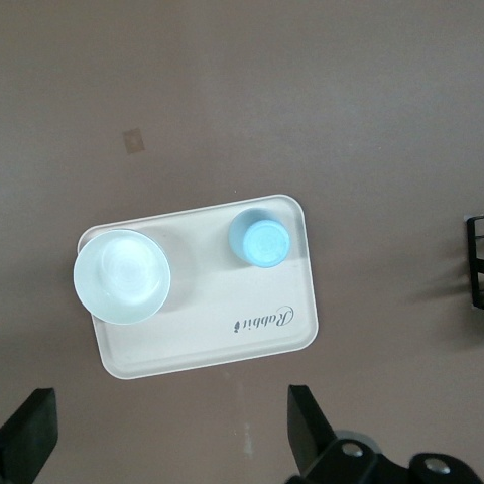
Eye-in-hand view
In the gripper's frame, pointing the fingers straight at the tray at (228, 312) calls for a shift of 5.1cm right and 6.3cm down.
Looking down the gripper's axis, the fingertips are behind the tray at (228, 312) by 38.0cm.
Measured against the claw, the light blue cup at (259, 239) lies right.
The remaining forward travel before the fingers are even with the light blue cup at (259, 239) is 28.2cm.
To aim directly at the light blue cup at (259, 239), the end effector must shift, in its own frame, up.
